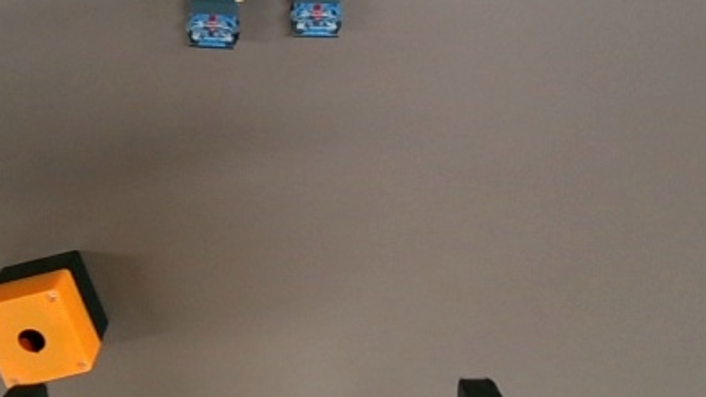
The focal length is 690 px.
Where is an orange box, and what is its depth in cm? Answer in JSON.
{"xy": [36, 326], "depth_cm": 53.4}
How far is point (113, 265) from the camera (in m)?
0.589
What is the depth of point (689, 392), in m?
0.651
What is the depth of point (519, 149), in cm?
56.2
